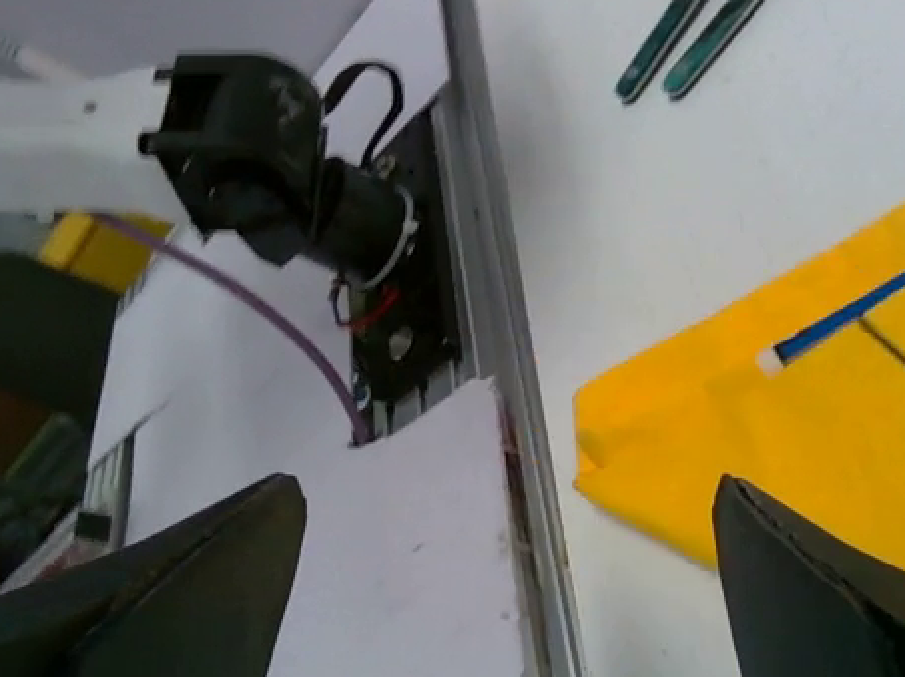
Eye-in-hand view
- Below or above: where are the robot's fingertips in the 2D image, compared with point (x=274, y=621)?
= above
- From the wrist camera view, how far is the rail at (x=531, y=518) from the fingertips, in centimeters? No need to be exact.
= 19
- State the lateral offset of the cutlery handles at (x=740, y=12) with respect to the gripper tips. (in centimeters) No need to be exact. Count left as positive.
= -9
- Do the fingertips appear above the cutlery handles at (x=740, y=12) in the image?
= no
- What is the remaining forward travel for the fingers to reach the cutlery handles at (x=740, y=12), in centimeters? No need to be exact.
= 26
